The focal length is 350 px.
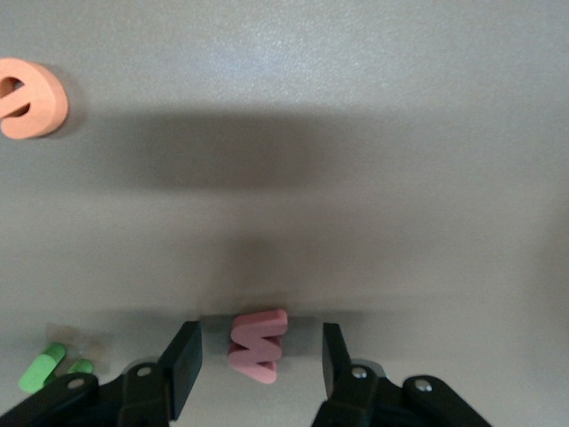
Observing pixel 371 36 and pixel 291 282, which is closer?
pixel 371 36

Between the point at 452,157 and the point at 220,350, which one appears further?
the point at 220,350

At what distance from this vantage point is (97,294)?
5.96 inches

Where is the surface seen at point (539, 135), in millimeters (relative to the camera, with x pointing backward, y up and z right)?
(-137, 32, 102)

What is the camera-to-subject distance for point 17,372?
6.39 inches

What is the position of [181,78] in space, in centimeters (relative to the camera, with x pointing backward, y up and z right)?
(-12.7, 5.0, -3.9)

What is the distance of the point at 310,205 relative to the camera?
14.3 centimetres

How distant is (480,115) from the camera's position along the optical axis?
134 mm

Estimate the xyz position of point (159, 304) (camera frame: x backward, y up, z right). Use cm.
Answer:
(-15.4, -4.0, -5.7)

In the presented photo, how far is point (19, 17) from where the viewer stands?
0.392 feet

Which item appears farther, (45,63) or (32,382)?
(32,382)

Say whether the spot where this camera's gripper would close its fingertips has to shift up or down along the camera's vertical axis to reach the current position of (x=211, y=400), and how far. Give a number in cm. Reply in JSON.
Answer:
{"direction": "down", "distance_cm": 3.3}

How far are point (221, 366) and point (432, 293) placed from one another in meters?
0.105

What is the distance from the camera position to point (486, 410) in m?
0.177

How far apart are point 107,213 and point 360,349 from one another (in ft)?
0.424

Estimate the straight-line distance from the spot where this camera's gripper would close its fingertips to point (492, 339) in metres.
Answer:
0.110

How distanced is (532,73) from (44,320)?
0.753ft

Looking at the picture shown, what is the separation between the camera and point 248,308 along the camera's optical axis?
0.511 ft

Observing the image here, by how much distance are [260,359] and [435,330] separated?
8.3cm

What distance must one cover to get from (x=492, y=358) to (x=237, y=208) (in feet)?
0.474

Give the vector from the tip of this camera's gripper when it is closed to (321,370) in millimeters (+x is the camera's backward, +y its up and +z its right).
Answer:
(-3, -16, 28)

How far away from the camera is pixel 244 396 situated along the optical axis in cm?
17.0

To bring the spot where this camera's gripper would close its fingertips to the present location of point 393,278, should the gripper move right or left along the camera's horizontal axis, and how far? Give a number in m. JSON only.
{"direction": "right", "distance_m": 0.058}

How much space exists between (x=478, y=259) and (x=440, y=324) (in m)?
0.035

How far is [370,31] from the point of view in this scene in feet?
0.407
